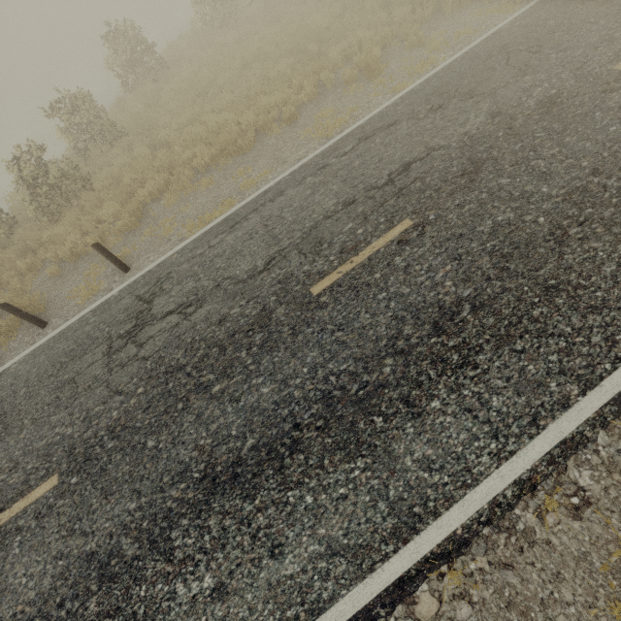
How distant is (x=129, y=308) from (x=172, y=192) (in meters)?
4.11

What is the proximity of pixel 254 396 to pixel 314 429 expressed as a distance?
1093mm

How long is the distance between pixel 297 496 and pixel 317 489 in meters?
0.28

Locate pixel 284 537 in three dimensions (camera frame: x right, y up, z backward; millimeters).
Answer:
(-314, -2766, -3791)

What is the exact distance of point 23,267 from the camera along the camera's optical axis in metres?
9.13

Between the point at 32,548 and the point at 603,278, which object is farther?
the point at 32,548

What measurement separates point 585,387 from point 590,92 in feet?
19.4

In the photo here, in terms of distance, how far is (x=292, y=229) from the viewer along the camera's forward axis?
6.50 m

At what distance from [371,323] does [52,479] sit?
5.77 metres

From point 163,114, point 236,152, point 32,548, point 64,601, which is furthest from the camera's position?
point 163,114

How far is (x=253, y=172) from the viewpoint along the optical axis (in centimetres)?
854

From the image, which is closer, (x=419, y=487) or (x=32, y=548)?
(x=419, y=487)

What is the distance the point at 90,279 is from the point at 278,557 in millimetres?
8004

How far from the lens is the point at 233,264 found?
6.50 m

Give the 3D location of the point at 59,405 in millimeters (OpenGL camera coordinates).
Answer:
(-4768, -1798, -5902)

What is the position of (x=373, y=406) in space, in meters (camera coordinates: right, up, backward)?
(0.85, -1.30, -4.24)

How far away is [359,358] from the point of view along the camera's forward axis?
4613mm

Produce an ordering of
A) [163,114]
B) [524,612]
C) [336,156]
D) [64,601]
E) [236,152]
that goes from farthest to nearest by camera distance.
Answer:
1. [163,114]
2. [236,152]
3. [336,156]
4. [64,601]
5. [524,612]

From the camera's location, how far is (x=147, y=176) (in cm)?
985

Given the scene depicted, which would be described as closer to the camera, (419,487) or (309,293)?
(419,487)

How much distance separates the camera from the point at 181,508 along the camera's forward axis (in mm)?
4273

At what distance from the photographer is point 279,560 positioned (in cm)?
369

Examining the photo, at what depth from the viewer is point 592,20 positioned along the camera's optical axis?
23.2ft
